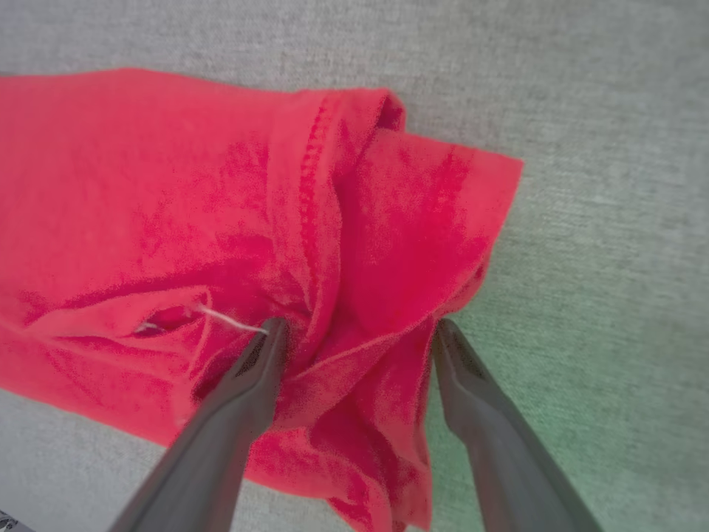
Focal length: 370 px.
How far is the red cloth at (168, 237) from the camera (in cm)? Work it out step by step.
Physical size: about 13.0 cm
Edges: (120, 428), (209, 82)
Size in pixels = sqrt((209 - 120)^2 + (428 - 82)^2) = 357 px
Distance = focal length * physical size / size in pixels = 370 * 13.0 / 357 = 13.5 cm
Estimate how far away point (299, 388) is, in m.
0.102
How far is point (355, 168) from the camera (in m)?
0.095
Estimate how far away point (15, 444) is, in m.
0.169
